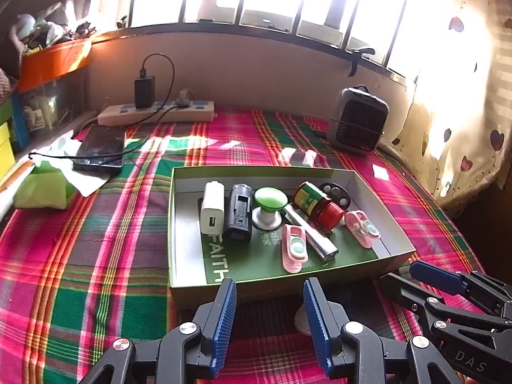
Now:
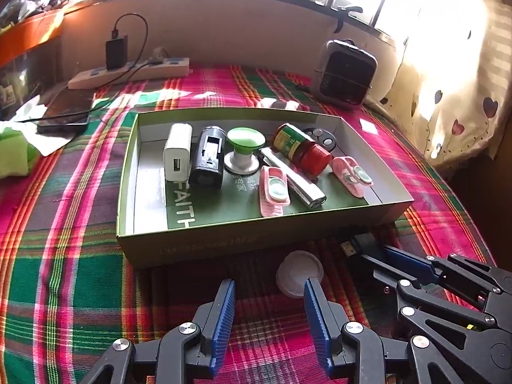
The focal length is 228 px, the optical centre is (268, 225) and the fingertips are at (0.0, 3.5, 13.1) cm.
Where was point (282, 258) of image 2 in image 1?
[299, 304]
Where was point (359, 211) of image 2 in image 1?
[365, 265]
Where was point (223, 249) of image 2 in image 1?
[252, 297]
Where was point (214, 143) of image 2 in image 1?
[243, 202]
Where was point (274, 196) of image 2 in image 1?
[295, 253]
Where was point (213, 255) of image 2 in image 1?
[244, 301]
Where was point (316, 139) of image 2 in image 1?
[332, 198]
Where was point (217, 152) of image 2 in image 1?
[246, 211]
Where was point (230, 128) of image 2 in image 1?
[257, 187]
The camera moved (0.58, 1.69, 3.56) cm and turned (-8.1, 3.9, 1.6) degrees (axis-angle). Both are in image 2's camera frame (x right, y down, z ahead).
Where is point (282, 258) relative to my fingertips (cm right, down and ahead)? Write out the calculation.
In image 1: (299, 304)
Lens distortion: too large to triangulate
Depth by eye ~ 16.0 cm
Right of the camera = (x - centre x) * depth / focal length = (282 - 268) * 16.0 / 228 = 1.0 cm
Down from the camera = (y - centre y) * depth / focal length = (258 - 225) * 16.0 / 228 = 2.3 cm
Offset = (right, down, depth) - fingertips = (1.0, 2.3, 16.0) - (0.0, 3.5, 13.1) = (1.0, -1.2, 2.9) cm
Between the fingers? no
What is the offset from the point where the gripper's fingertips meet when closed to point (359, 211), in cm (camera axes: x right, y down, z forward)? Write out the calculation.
In image 1: (365, 265)
Lens distortion: too large to triangulate
Depth by eye ~ 16.0 cm
Right of the camera ~ 6.8 cm
Down from the camera ~ -1.1 cm
Offset = (right, down, depth) - fingertips = (6.8, -1.1, 16.0) - (0.0, 3.5, 13.1) = (6.8, -4.6, 2.9) cm
Between the fingers? no
